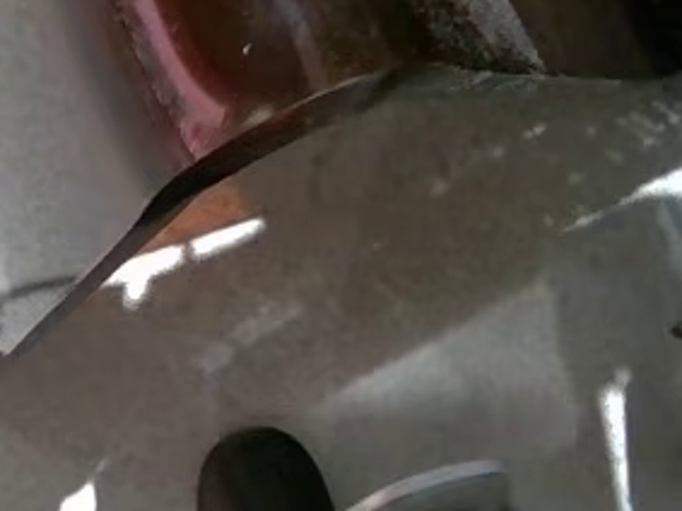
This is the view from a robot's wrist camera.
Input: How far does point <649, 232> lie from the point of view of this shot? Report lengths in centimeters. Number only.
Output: 55.8
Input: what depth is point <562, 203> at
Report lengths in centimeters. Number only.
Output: 54.9
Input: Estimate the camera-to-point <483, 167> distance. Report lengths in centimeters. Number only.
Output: 54.2
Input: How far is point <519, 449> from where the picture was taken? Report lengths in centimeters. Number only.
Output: 51.4
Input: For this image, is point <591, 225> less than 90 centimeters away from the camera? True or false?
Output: True
